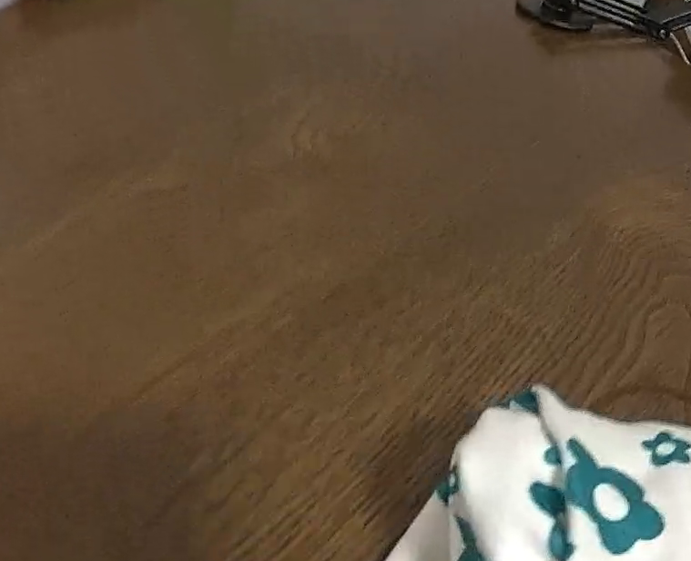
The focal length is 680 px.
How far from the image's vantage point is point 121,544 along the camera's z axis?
185mm

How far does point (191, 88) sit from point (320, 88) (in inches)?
2.69

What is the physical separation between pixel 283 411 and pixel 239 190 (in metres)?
0.11

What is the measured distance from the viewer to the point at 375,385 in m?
0.23

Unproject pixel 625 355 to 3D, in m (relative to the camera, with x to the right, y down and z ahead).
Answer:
(0.110, 0.028, 0.250)

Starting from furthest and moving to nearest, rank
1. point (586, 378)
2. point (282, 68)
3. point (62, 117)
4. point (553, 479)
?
point (282, 68)
point (62, 117)
point (586, 378)
point (553, 479)

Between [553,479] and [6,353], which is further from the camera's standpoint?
[6,353]

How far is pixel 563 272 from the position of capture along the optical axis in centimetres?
27.8

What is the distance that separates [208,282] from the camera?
0.836 ft

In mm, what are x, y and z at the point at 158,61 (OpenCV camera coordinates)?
(-110, -128, 364)

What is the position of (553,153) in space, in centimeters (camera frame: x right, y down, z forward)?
(10.4, -6.9, 33.8)

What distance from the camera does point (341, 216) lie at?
286mm

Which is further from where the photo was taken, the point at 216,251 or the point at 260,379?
the point at 216,251

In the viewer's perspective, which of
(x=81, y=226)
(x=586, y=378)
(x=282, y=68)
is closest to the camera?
(x=586, y=378)

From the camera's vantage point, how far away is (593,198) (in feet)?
1.04

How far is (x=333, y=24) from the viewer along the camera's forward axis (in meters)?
0.41

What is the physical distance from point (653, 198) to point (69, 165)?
0.29m

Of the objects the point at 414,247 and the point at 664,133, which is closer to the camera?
the point at 414,247

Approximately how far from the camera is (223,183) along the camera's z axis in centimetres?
29.5

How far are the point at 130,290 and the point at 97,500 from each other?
0.277 feet

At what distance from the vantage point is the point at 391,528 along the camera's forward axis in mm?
195

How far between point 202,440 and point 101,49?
0.27 m

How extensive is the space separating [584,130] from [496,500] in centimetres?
27.2
